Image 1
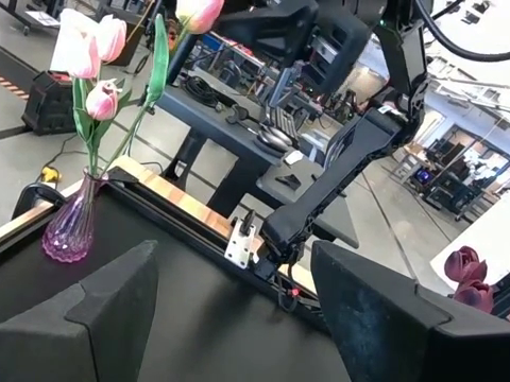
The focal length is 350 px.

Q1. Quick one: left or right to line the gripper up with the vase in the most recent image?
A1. Left

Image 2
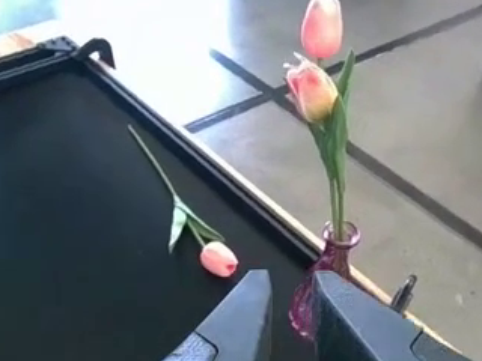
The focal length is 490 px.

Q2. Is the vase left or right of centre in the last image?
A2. Right

